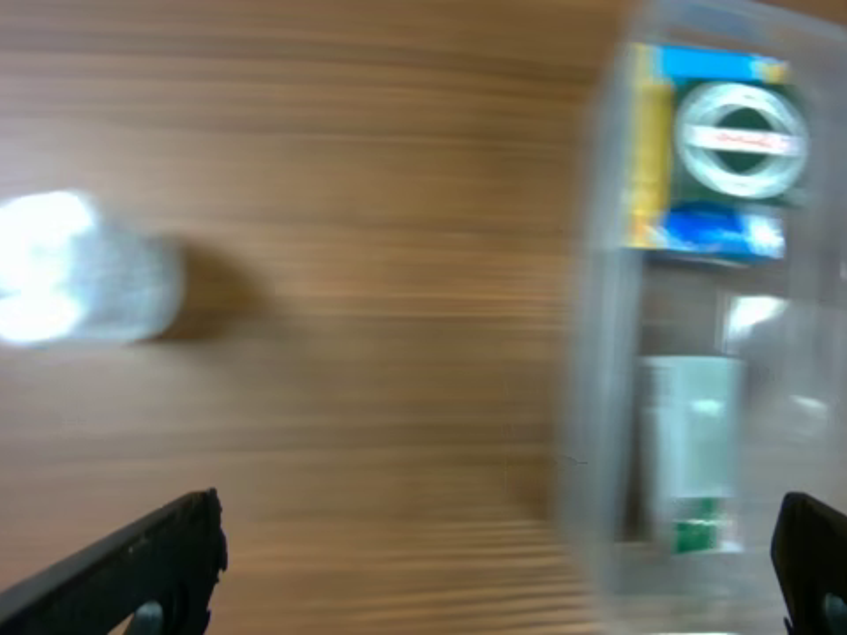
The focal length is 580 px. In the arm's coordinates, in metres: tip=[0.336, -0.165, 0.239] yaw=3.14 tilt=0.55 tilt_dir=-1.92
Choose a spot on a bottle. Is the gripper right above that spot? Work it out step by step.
Bottle: pixel (64, 279)
Where the gripper would land: (414, 400)
Error right in the image ≈ -0.141 m
Error up in the image ≈ 0.056 m
Image right, in the arm's axes = (cos(yaw), sin(yaw)) = (cos(3.14), sin(3.14)) = (-1.000, 0.002)
Image up, in the arm's axes = (-sin(yaw), cos(yaw)) = (-0.002, -1.000)
Move = error right * image right + error up * image up = -0.141 * (-1.000, 0.002) + 0.056 * (-0.002, -1.000) = (0.141, -0.056) m
New position = tip + move = (0.336, -0.165) + (0.141, -0.056) = (0.477, -0.221) m
Length of the move = sqrt(0.141^2 + (-0.056)^2) = 0.152 m
Lined up (within 0.02 m)? 0.152 >= 0.02, so no
